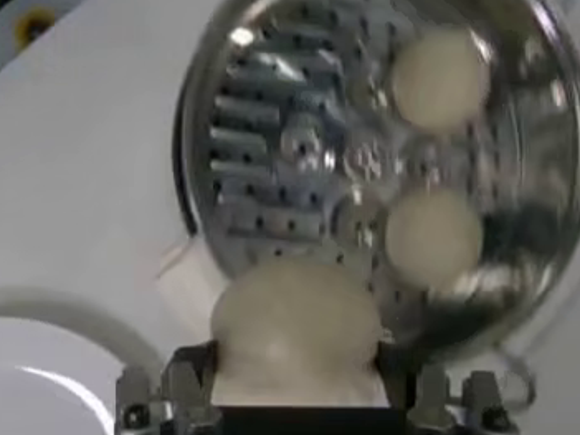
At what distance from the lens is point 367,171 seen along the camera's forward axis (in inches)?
16.59

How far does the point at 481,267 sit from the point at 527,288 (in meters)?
0.049

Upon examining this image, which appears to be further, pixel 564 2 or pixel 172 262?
pixel 564 2

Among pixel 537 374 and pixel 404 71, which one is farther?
pixel 537 374

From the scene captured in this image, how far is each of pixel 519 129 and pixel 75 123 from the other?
392 mm

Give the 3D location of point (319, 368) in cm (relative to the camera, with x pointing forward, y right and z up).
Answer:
(22.0, 1.2, -6.1)

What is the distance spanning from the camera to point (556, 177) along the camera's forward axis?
41.6 centimetres

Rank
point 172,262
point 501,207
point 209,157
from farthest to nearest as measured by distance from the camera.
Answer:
1. point 172,262
2. point 501,207
3. point 209,157

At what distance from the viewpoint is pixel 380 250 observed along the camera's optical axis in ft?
1.389

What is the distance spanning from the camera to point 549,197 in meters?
0.416

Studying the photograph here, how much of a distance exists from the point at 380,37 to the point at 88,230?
0.310m

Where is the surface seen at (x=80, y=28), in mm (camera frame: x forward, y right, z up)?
(500, -196, 176)

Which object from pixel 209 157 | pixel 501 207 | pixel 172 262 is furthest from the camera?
pixel 172 262

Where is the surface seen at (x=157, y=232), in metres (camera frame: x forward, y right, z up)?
(0.517, -0.128, -0.014)

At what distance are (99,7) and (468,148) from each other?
14.12 inches

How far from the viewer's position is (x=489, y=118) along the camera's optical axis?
0.451m

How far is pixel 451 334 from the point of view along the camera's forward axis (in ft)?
1.262

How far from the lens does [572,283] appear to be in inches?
25.91

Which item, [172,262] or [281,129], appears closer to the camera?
[281,129]

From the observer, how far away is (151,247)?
1.690ft

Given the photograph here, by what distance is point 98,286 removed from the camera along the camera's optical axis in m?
0.502

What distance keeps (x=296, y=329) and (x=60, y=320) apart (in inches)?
13.78

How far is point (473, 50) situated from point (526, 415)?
0.430 meters
